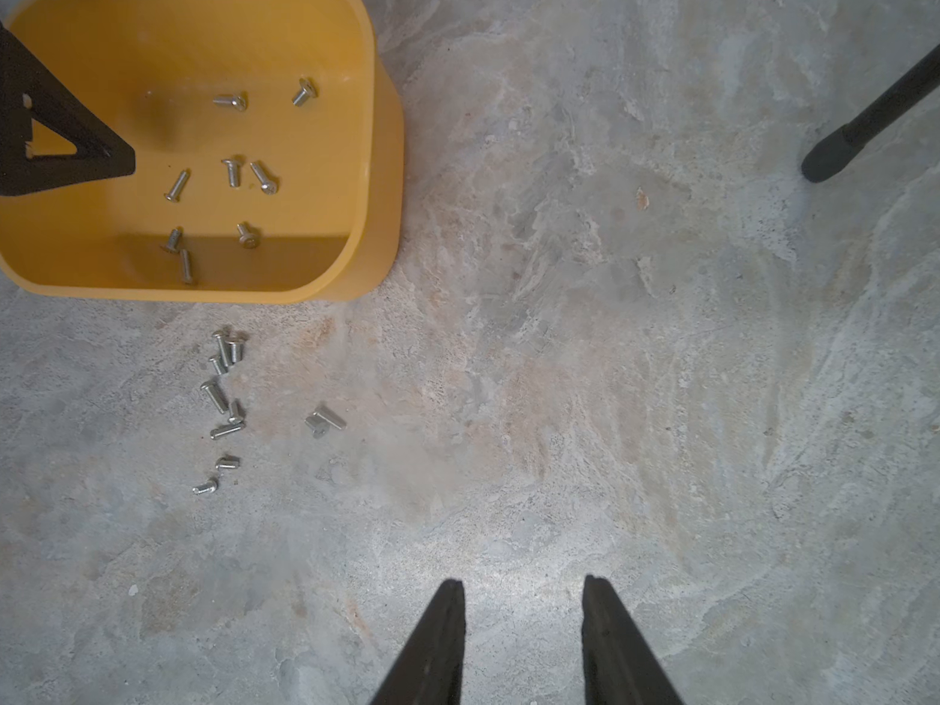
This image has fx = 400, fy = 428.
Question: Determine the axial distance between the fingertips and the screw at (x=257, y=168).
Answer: Looks like 24.0 centimeters.

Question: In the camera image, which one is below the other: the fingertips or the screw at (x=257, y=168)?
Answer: The fingertips appear below the screw at (x=257, y=168) in the camera image.

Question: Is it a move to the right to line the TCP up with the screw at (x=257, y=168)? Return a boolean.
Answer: false

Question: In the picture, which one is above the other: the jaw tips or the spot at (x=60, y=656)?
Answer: In the picture, the jaw tips are above the spot at (x=60, y=656).

